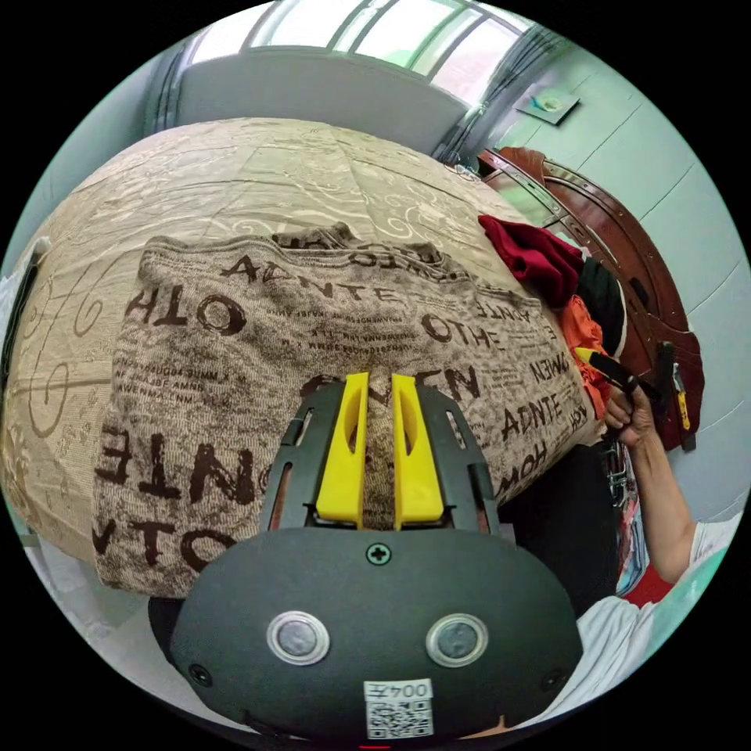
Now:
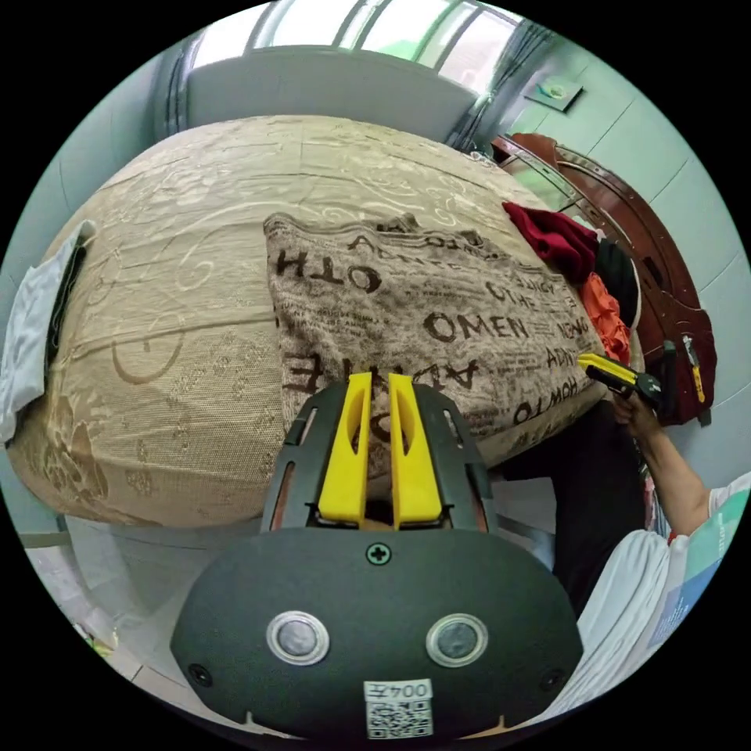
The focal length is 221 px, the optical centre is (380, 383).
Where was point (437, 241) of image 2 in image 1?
[366, 259]
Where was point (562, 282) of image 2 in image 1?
[539, 307]
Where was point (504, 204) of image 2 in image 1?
[481, 217]
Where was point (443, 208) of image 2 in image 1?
[399, 218]
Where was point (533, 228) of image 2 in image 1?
[510, 244]
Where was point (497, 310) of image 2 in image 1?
[432, 357]
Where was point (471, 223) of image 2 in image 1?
[433, 235]
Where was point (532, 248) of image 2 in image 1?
[506, 266]
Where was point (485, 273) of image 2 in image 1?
[431, 301]
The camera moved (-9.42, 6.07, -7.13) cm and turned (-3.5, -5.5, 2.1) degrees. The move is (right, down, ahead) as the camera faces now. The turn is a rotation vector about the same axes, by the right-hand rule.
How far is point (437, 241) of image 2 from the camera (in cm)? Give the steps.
Same point in image 1: (366, 259)
Lens distortion: too large to triangulate
Depth by eye ≈ 31.2 cm
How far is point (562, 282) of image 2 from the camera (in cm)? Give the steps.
Same point in image 1: (539, 307)
Lens distortion: too large to triangulate
Depth by eye ≈ 42.3 cm
